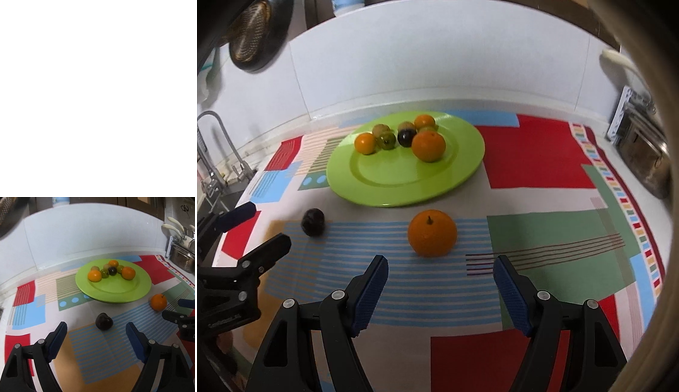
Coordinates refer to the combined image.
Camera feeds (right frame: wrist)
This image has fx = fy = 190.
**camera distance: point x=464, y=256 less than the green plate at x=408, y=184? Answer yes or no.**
Yes

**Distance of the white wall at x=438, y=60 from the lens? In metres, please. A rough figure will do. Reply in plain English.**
The range from the camera to the white wall at x=438, y=60 is 0.24 m.

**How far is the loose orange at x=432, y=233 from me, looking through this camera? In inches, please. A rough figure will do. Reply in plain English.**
Measured from the camera, the loose orange at x=432, y=233 is 5 in away.

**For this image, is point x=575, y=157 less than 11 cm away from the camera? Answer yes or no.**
No

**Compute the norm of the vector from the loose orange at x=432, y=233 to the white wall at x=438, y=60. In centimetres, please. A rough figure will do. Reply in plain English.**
In the real scene, the loose orange at x=432, y=233 and the white wall at x=438, y=60 are separated by 29 cm, point to point.

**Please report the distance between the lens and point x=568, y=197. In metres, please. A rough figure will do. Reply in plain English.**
The camera sees point x=568, y=197 at a depth of 0.19 m.

